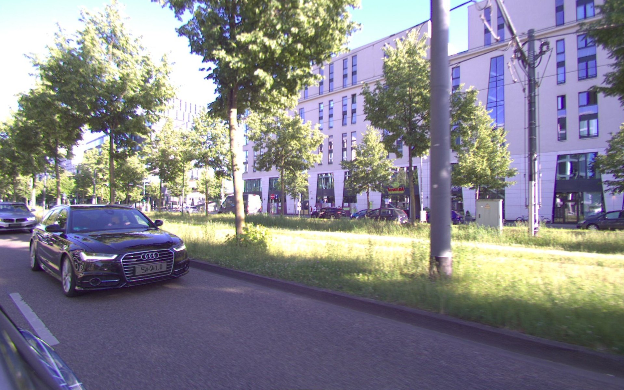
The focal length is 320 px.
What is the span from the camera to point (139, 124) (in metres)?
14.8

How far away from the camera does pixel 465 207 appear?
126ft

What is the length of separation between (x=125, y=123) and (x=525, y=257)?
16.1 m

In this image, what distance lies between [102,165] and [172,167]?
20.9m

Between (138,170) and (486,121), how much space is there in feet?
137

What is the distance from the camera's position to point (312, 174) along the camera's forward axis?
5466cm

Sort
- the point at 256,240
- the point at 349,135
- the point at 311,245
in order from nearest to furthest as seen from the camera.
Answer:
the point at 256,240 < the point at 311,245 < the point at 349,135

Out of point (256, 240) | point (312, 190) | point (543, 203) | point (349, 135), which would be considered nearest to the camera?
point (256, 240)

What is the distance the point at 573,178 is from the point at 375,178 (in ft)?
65.8

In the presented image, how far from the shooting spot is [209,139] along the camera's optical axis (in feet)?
105

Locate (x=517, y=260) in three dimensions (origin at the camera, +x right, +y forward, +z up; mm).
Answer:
(5043, 7757, -1548)

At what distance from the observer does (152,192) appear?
6543cm

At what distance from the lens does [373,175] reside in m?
29.9

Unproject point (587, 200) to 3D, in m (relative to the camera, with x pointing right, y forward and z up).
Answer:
(27.16, 31.41, -0.59)

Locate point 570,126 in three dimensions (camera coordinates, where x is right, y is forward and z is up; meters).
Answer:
(26.16, 32.26, 6.53)

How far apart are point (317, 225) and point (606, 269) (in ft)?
47.9

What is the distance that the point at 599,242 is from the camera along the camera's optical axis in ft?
36.0

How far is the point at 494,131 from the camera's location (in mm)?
25918

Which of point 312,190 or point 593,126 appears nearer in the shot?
point 593,126

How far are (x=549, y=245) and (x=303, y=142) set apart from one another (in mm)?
16288

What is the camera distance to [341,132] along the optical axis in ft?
167

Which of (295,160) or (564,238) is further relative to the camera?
(295,160)

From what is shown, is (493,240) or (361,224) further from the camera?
(361,224)
